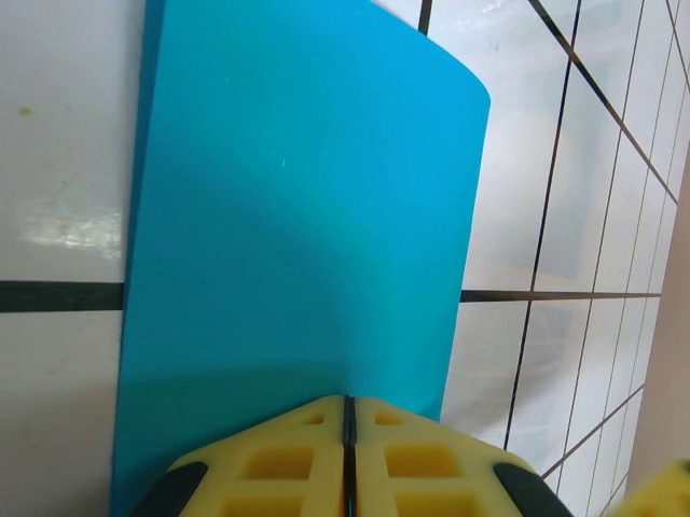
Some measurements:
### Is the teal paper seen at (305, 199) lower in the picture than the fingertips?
no

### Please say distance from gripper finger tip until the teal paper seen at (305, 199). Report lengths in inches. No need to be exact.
2

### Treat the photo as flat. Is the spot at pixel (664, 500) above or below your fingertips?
below

